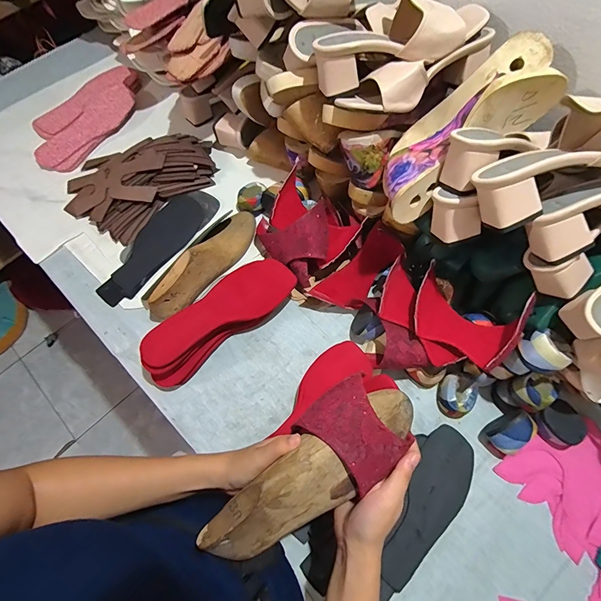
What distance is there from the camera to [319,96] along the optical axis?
53.4 centimetres

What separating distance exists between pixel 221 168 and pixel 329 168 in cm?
25.6

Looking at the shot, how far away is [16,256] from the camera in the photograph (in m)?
1.33

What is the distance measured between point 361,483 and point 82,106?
35.68 inches

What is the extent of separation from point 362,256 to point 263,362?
0.24 meters

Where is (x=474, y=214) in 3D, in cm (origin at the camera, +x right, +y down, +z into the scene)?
(21.0, -10.4, 43.1)

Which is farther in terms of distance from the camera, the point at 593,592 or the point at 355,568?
the point at 593,592

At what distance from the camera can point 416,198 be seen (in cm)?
46.3

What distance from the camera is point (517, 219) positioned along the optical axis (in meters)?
0.38

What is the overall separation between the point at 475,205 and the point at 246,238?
0.38 m

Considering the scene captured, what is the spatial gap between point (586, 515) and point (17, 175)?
1.14 metres

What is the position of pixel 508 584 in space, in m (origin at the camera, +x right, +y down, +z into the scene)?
(0.269, 0.367, 0.461)

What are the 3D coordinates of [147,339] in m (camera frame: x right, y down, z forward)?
(-0.218, 0.055, 0.508)

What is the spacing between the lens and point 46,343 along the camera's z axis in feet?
4.65

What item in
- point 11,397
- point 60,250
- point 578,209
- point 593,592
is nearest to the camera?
point 578,209

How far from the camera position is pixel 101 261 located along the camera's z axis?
0.64m

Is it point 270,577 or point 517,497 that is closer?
point 270,577

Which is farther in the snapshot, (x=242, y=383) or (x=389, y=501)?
(x=242, y=383)

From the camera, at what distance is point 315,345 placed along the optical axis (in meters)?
0.59

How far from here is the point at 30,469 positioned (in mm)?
346

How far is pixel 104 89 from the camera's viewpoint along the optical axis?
80.5 cm

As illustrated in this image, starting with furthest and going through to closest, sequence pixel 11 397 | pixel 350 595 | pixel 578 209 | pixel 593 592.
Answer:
pixel 11 397 → pixel 593 592 → pixel 578 209 → pixel 350 595

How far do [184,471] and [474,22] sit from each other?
25.67 inches
